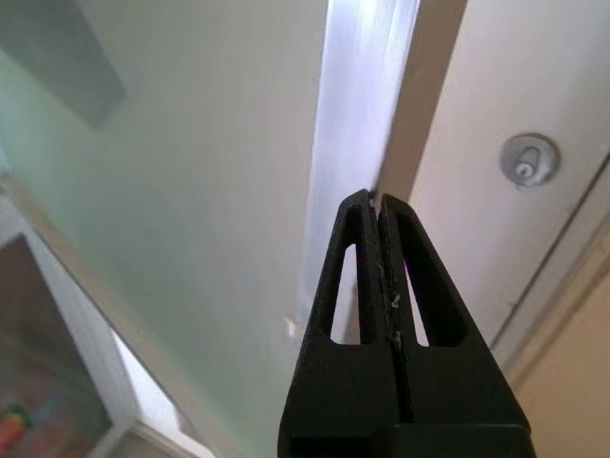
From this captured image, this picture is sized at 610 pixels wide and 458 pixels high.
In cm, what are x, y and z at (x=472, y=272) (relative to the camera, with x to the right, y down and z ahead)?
(16.4, 4.3, 44.2)

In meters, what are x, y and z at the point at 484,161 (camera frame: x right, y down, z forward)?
(0.149, -0.056, 0.372)

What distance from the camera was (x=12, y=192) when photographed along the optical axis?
63.5cm

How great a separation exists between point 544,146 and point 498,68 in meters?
0.068

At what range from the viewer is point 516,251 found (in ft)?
1.307

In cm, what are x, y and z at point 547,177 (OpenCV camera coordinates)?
(18.9, -4.0, 34.6)

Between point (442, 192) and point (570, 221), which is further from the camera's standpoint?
point (442, 192)

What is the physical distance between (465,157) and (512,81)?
7.4 cm

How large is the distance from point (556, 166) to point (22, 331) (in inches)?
32.96

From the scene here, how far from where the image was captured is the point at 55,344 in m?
0.890

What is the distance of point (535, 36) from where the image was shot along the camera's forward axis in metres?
0.300

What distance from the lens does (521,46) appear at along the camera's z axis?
0.308m

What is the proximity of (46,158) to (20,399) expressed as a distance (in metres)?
0.572

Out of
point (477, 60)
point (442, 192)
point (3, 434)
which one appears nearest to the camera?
point (477, 60)

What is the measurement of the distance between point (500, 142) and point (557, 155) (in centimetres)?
4.3

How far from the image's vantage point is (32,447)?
94.9 cm

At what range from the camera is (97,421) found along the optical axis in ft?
3.659

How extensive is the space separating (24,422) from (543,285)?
0.936 m

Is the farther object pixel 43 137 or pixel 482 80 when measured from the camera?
pixel 43 137

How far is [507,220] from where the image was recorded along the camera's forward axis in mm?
388

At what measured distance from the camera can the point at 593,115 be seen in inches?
11.97

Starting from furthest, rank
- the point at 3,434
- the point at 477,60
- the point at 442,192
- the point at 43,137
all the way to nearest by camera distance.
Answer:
the point at 3,434
the point at 43,137
the point at 442,192
the point at 477,60

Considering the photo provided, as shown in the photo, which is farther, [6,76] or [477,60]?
[6,76]
